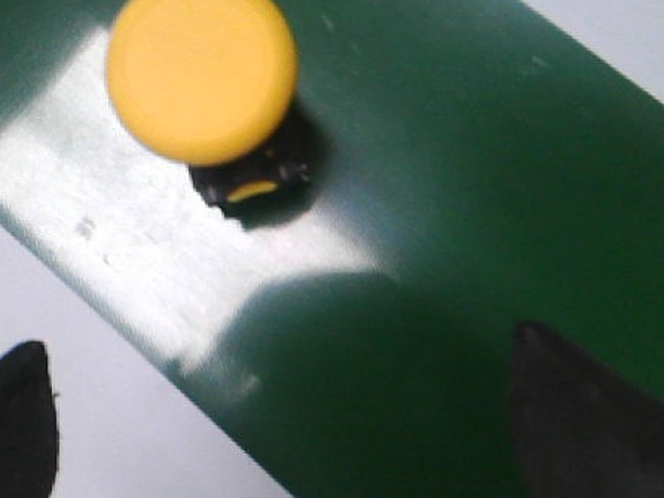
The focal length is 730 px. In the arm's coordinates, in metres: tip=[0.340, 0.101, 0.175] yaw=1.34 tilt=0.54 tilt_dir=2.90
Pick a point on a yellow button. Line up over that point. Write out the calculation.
Yellow button: at (204, 57)
Where the gripper would land: (289, 363)
Gap right in the image ≈ -0.016 m
Gap up in the image ≈ 0.063 m
Image right, in the arm's axes = (cos(yaw), sin(yaw)) = (cos(1.34), sin(1.34)) = (0.229, 0.973)
Image up, in the arm's axes = (-sin(yaw), cos(yaw)) = (-0.973, 0.229)
Move = gap right × image right + gap up × image up = -0.016 × (0.229, 0.973) + 0.063 × (-0.973, 0.229) = (-0.065, -0.001) m
Goal = tip + move = (0.340, 0.101) + (-0.065, -0.001) = (0.275, 0.100) m
Length of the move = √((-0.065)² + (-0.001)²) = 0.065 m
Already lined up (within 0.02 m)? 0.065 ≥ 0.02, so no
